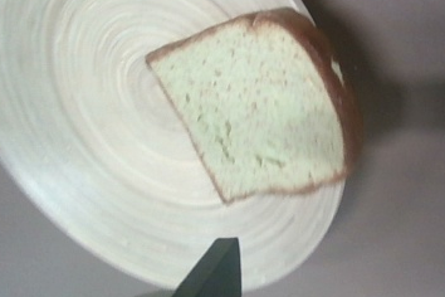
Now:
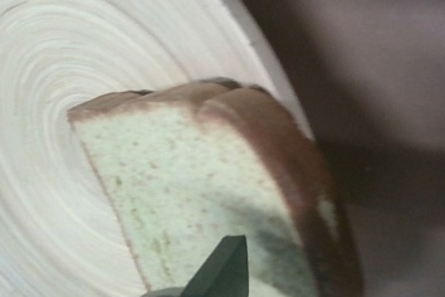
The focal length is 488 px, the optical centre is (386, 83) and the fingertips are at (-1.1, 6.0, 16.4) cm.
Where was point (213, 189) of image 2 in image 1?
[264, 73]
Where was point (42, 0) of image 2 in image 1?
out of view
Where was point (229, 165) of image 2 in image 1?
[275, 51]
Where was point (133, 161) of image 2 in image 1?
[201, 76]
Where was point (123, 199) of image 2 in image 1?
[192, 111]
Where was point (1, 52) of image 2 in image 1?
[83, 27]
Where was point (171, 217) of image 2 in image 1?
[232, 107]
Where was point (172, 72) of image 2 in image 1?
[218, 17]
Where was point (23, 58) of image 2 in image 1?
[100, 29]
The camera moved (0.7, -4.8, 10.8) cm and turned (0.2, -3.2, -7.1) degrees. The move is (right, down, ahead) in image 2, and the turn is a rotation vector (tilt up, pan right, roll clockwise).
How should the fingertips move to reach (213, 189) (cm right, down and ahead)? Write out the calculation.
Match in image 1: (264, 73)
Lens distortion: small
Corrected for the turn = (264, 73) rotated by (-0.2, 3.2, 7.1) degrees = (295, 62)
Disparity in y = 62 - 189 = -127 px
Pixels from centre = 62 - 83 = -21 px
Depth = (focal length * move down - pixels from centre * move ahead) / disparity = (488 * (-4.8) - (-21) * 10.8) / (-127) = (-2342.4 - (-226.8)) / (-127) = -2115.6 / (-127) = 16.7 cm
Right of the camera = (x - centre x) * depth / focal length = (213 - 386) * 16.7 / 488 = -5.9 cm
Down from the camera = (y - centre y) * depth / focal length = (189 - 83) * 16.7 / 488 = 3.6 cm
From the fingertips = (right, down, depth) - fingertips = (-5.9, 3.6, 16.7) - (-1.1, 6.0, 16.4) = (-4.8, -2.4, 0.3) cm
Would the fingertips close on that exact spot? no
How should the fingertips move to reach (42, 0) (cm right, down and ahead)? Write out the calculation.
Match in image 1: out of view, so can't triangulate
Depth by eye ≈ 22.2 cm
Right of the camera ≈ -15.9 cm
Down from the camera ≈ -3.8 cm
From the fingertips = (right, down, depth) - fingertips = (-15.9, -3.8, 22.2) - (-1.1, 6.0, 16.4) = (-14.8, -9.8, 5.8) cm
Would the fingertips close on that exact spot? no
